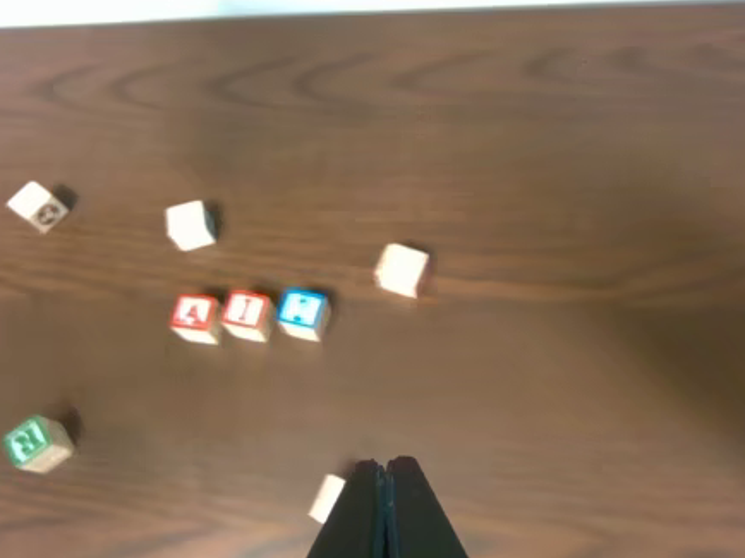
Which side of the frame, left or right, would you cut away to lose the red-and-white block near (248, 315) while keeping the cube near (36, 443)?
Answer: Right
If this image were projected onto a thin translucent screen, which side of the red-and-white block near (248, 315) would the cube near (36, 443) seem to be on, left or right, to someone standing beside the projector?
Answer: Left
